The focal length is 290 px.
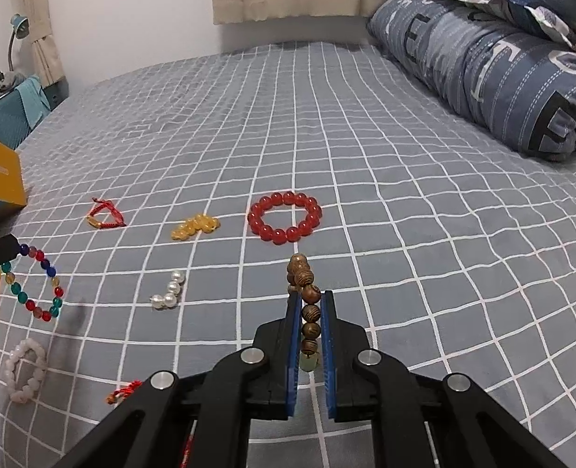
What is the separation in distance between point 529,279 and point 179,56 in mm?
1278

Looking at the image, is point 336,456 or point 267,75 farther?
point 267,75

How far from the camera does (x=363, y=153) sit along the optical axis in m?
0.388

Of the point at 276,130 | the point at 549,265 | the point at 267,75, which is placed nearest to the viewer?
the point at 549,265

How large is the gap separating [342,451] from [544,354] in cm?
17.4

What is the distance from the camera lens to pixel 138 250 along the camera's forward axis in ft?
0.892

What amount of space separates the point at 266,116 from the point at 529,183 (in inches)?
19.49

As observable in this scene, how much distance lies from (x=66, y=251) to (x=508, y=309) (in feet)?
1.551

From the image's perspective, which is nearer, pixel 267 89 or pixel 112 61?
pixel 267 89

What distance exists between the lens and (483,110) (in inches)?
16.91

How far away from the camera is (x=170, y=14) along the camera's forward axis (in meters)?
0.827

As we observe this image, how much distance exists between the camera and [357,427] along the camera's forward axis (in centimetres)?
14.5

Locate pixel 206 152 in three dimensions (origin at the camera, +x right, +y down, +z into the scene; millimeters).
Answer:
(-133, -130, 440)

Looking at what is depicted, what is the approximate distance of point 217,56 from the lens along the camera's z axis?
3.053 feet

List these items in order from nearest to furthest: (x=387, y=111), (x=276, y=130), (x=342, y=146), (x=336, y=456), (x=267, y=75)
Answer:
(x=336, y=456) → (x=342, y=146) → (x=276, y=130) → (x=387, y=111) → (x=267, y=75)

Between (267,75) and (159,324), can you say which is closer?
(159,324)

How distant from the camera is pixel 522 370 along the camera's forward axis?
14.3cm

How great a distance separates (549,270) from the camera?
0.635 feet

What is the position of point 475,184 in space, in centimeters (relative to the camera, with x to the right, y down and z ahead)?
(23.1, -6.1, 29.8)

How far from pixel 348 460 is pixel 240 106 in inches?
26.15

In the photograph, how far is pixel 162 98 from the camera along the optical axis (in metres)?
0.757

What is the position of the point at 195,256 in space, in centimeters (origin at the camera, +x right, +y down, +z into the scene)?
(-8.7, 2.2, 26.1)

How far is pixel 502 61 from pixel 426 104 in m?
0.252
